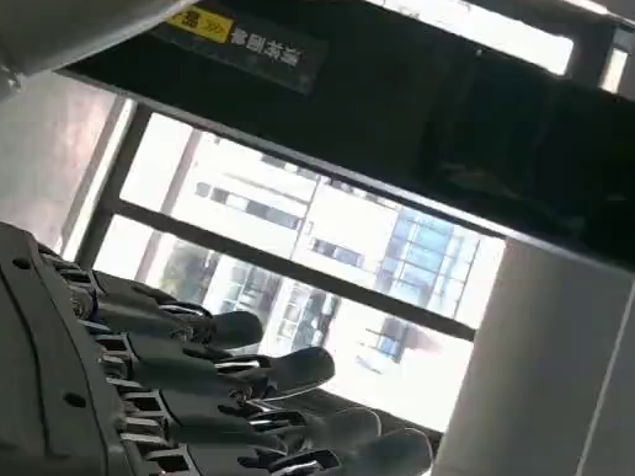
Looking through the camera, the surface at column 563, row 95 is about 48.6 cm away.
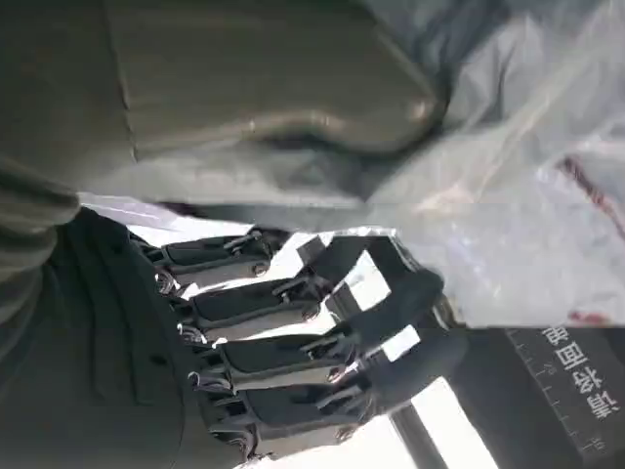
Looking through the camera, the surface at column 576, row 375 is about 24.8 cm away.
